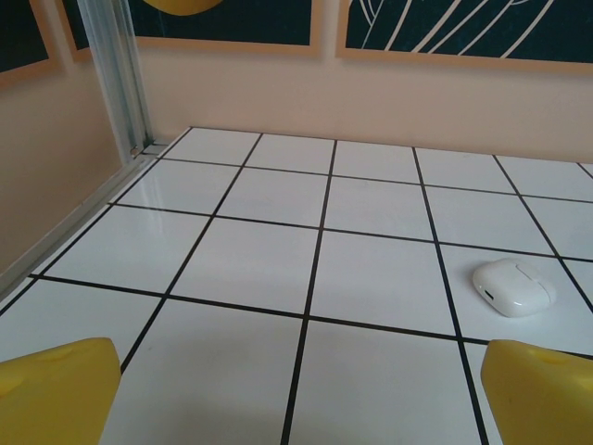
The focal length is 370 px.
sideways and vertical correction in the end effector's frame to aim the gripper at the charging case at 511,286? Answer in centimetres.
Right by 14.9 cm / down by 7.9 cm.
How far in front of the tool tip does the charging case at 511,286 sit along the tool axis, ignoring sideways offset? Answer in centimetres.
13.9 cm.
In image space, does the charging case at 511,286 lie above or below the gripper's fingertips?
Above.
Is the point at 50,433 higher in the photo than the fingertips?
No.
